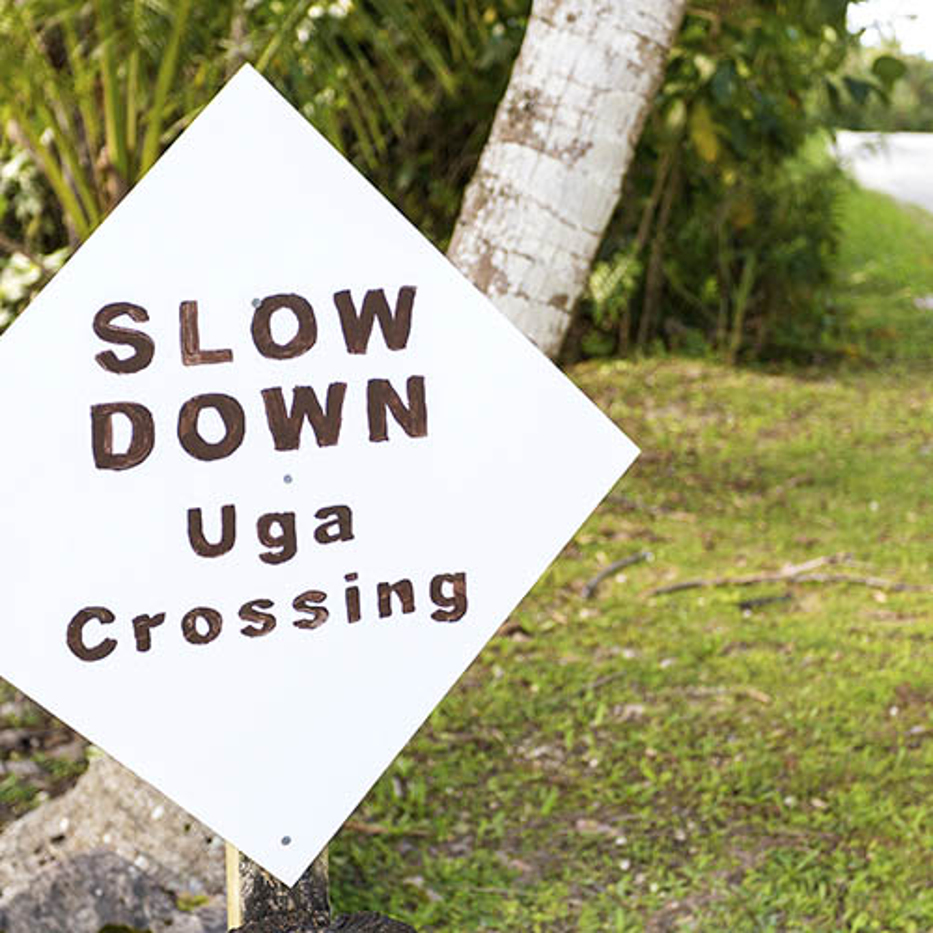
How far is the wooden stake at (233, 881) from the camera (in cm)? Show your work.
Endpoints: (231, 846), (235, 928)
Real size ≈ 10.5 cm
Size in pixels = √((235 − 231)² + (928 − 846)²) = 82 px
Focal length ≈ 1360 px
Depth = focal length × real size ÷ size in pixels = 1360 × 10.5 ÷ 82 = 174.1 cm
